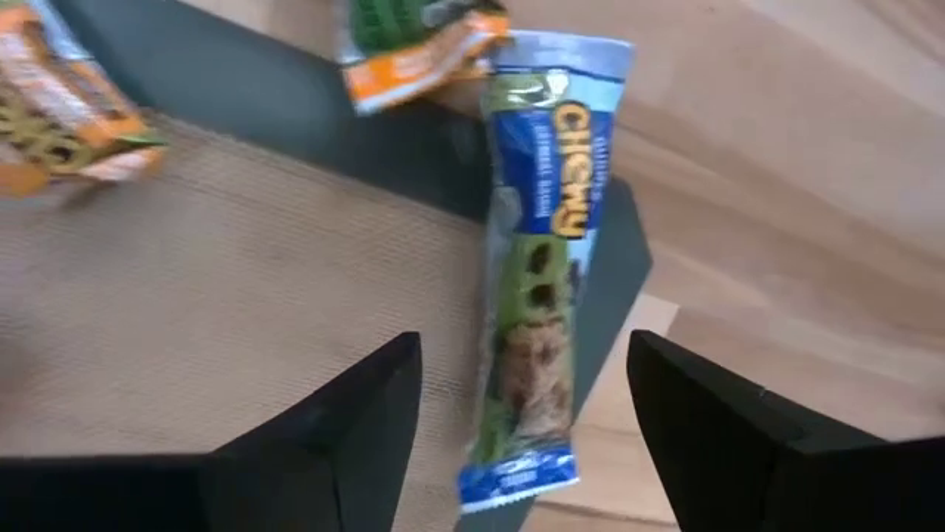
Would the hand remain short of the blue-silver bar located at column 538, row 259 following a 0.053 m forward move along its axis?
no
